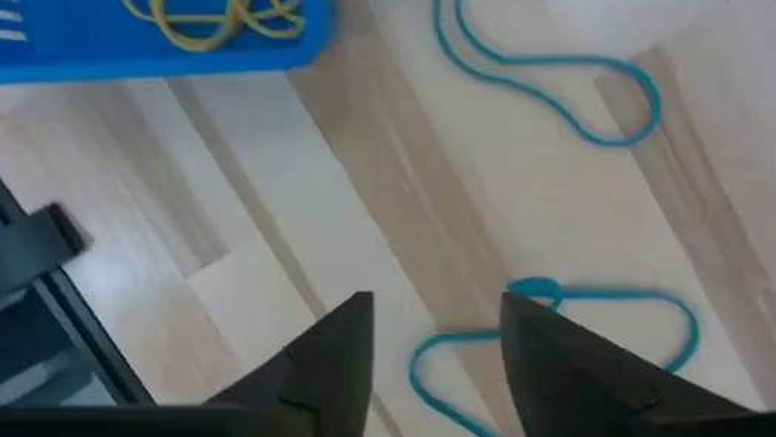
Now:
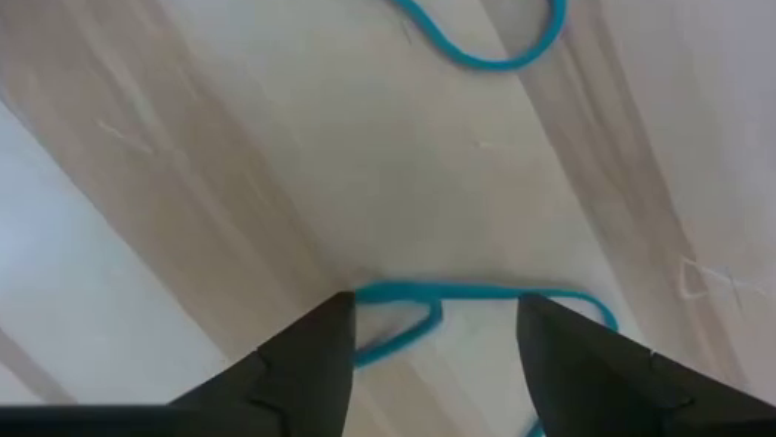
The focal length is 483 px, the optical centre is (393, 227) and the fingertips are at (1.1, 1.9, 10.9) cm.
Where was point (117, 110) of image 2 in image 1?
[395, 165]
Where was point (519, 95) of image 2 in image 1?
[629, 161]
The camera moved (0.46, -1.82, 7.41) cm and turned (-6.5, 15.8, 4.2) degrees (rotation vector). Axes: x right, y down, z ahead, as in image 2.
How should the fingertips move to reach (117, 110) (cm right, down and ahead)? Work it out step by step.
In image 1: (395, 165)
Lens distortion: small
Without the rotation = (395, 165) rotated by (6.5, -15.8, -4.2) degrees = (250, 109)
Shift in x = 250 − 117 = 133 px
Pixels from centre = 250 − 393 = -143 px
Depth = (focal length × move right − pixels from centre × move ahead) ÷ shift = (483 × 0.46 − (-143) × 7.41) ÷ 133 = (222.18 − (-1059.63)) ÷ 133 = 1281.81 ÷ 133 = 9.6 cm
Right of the camera = (x − centre x) × depth ÷ focal length = (117 − 393) × 9.6 ÷ 483 = -5.5 cm
Down from the camera = (y − centre y) × depth ÷ focal length = (110 − 227) × 9.6 ÷ 483 = -2.3 cm
Offset = (right, down, depth) − fingertips = (-5.5, -2.3, 9.6) − (1.1, 1.9, 10.9) = (-6.6, -4.2, -1.3) cm
Would closing now pinch that exact spot? no
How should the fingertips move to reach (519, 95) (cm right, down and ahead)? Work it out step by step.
In image 1: (629, 161)
Lens distortion: small
Without the rotation = (629, 161) rotated by (6.5, -15.8, -4.2) degrees = (477, 101)
Shift in x = 477 − 519 = -42 px
Pixels from centre = 477 − 393 = 84 px
Depth = (focal length × move right − pixels from centre × move ahead) ÷ shift = (483 × 0.46 − 84 × 7.41) ÷ (-42) = (222.18 − 622.44) ÷ (-42) = -400.26 ÷ (-42) = 9.5 cm
Right of the camera = (x − centre x) × depth ÷ focal length = (519 − 393) × 9.5 ÷ 483 = 2.5 cm
Down from the camera = (y − centre y) × depth ÷ focal length = (95 − 227) × 9.5 ÷ 483 = -2.6 cm
Offset = (right, down, depth) − fingertips = (2.5, -2.6, 9.5) − (1.1, 1.9, 10.9) = (1.4, -4.5, -1.4) cm
Would closing now pinch that exact spot? no
